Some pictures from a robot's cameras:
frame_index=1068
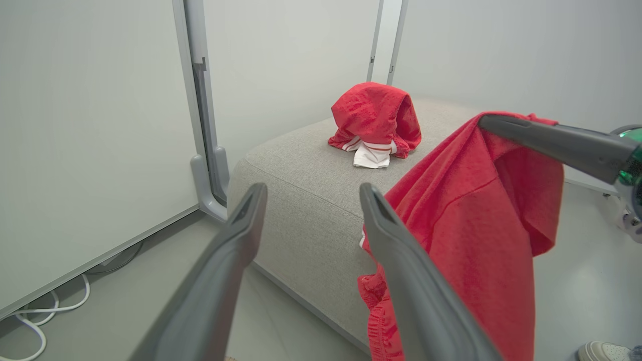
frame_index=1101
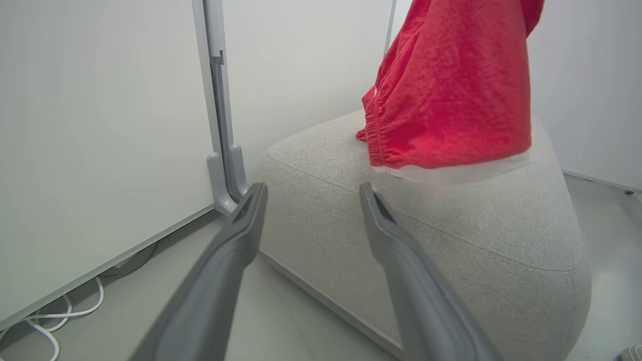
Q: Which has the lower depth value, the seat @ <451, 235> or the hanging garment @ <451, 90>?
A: The closer one is the hanging garment.
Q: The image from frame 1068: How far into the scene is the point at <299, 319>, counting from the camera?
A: Somewhere near 0.565 meters.
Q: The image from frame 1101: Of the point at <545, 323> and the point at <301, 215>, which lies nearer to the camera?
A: The point at <545, 323> is closest.
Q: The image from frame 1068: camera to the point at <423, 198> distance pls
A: It's roughly 0.188 meters from the lens.
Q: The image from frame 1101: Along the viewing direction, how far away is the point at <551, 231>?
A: Looks like 0.301 meters.
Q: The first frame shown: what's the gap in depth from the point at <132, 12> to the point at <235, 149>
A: 0.357 meters more distance.
